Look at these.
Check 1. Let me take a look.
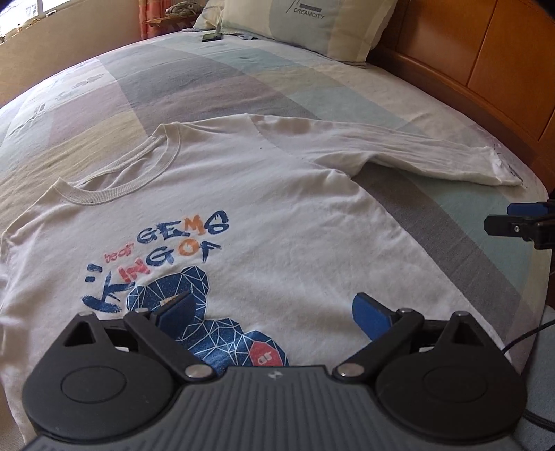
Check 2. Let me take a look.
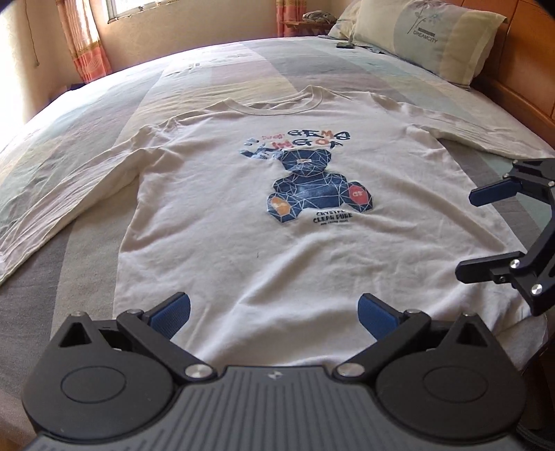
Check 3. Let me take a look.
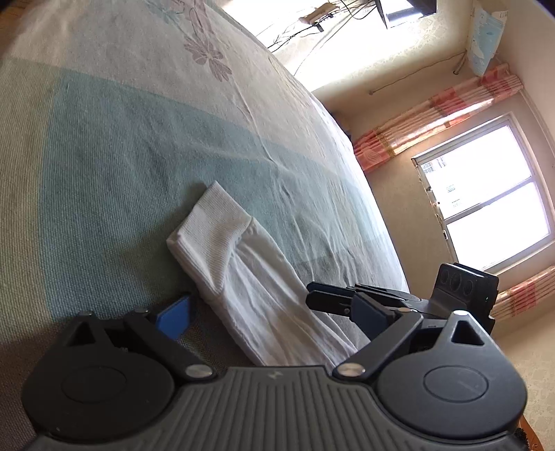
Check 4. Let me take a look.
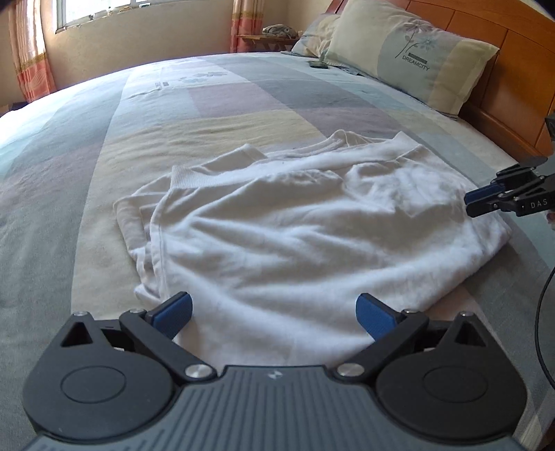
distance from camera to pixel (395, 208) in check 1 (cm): 25.9
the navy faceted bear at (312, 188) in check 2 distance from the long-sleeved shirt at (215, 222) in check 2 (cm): 10.4
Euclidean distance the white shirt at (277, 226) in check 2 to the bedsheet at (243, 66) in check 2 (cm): 62.1
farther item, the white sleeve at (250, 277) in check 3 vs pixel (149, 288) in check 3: white sleeve at (250, 277) in check 3
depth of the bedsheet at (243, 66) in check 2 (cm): 62.1
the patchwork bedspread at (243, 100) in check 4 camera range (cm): 47.0
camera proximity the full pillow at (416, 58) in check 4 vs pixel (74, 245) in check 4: pixel (74, 245) in check 4
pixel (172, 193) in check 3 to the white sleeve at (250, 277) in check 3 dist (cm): 8.2
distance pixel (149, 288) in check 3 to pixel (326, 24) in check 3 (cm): 167.7
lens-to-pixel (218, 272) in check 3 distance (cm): 15.7
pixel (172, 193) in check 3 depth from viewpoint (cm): 16.5
